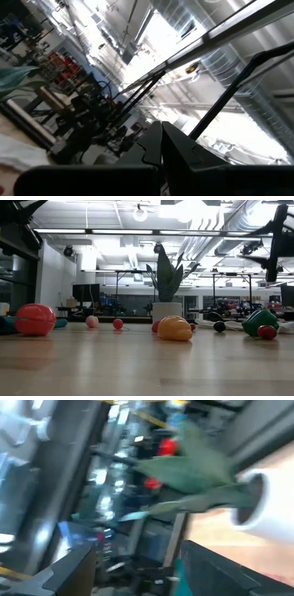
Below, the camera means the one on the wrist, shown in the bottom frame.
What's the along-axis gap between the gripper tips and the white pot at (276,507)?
15 centimeters
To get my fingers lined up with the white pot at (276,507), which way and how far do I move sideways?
right 18 centimeters
